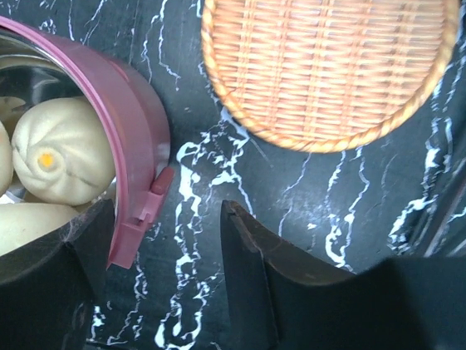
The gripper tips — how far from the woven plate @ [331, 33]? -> The fingertips are 0.205 m from the woven plate @ [331, 33].
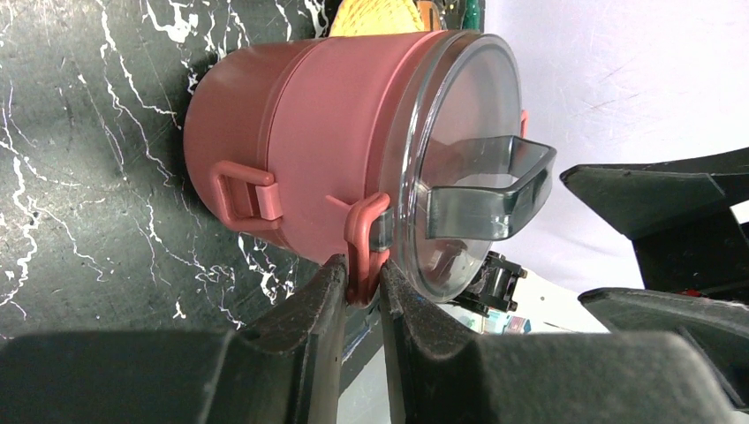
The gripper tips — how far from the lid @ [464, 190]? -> The fingertips are 0.053 m from the lid @ [464, 190].
